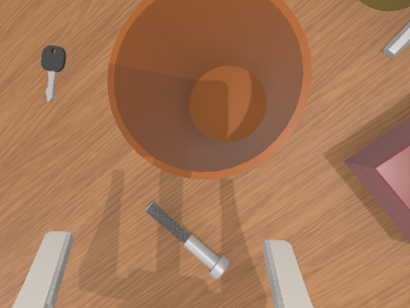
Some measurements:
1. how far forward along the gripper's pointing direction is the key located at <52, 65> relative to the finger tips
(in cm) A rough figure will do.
18 centimeters from the fingertips.
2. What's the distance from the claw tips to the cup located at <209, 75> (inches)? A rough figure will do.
About 6 inches from the cup located at <209, 75>.
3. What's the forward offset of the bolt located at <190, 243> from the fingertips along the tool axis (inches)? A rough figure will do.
3 inches or so.
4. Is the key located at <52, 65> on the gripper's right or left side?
Looks like left.
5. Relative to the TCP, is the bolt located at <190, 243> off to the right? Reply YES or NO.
YES
